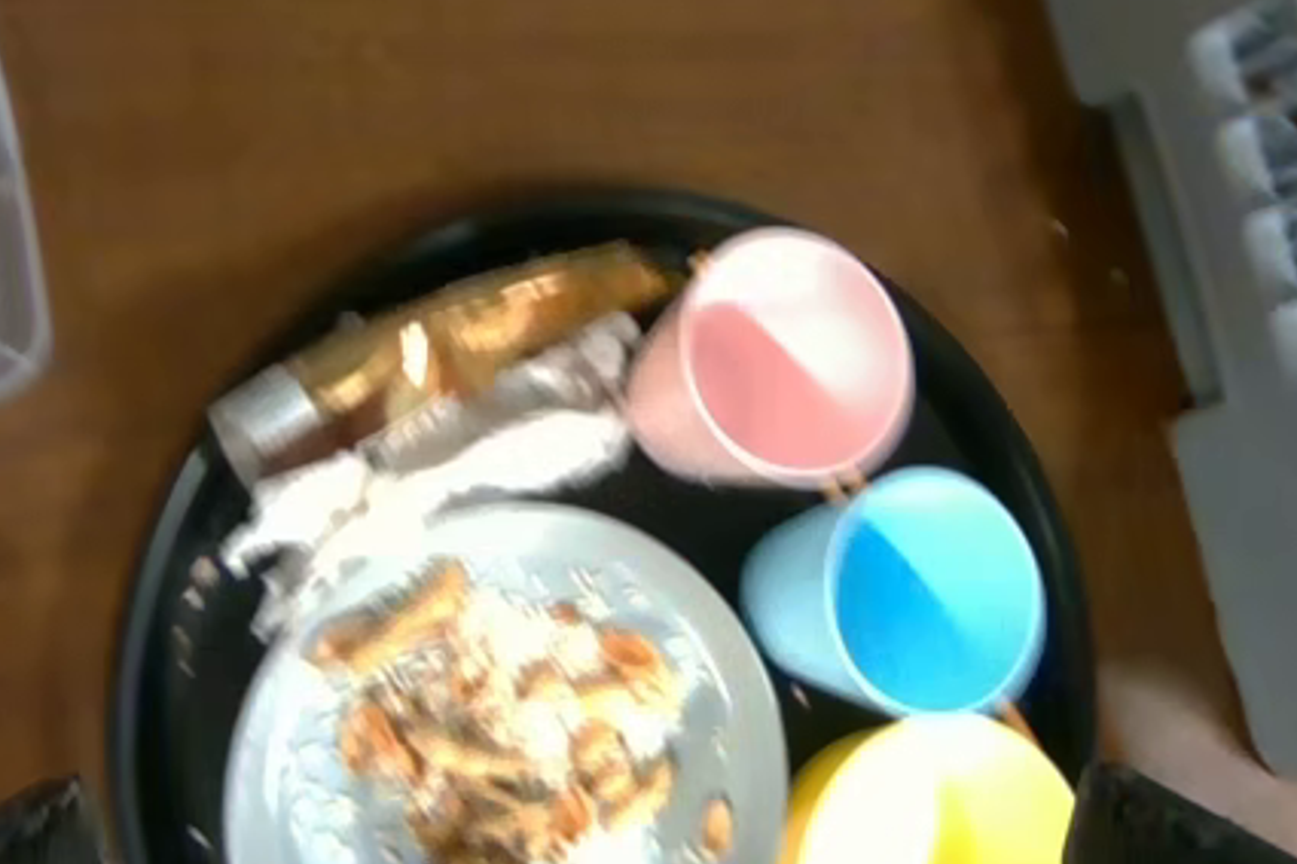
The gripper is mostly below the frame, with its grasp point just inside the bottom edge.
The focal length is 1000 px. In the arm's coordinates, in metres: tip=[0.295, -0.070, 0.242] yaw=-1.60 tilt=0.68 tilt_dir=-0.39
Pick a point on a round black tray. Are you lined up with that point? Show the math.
Round black tray: pixel (187, 657)
Spot straight below the gripper: (388, 693)
Offset right in the picture ≈ -0.063 m
Offset up in the picture ≈ 0.010 m
Picture right, in the arm's axes = (cos(yaw), sin(yaw)) = (cos(-1.60), sin(-1.60)) = (-0.029, -1.000)
Picture up, in the arm's axes = (-sin(yaw), cos(yaw)) = (1.000, -0.029)
Move = offset right × picture right + offset up × picture up = -0.063 × (-0.029, -1.000) + 0.010 × (1.000, -0.029) = (0.012, 0.063) m
New position = tip + move = (0.295, -0.070) + (0.012, 0.063) = (0.307, -0.007) m
Length of the move = √(0.012² + 0.063²) = 0.064 m
Lined up (within 0.02 m)? 0.064 ≥ 0.02, so no
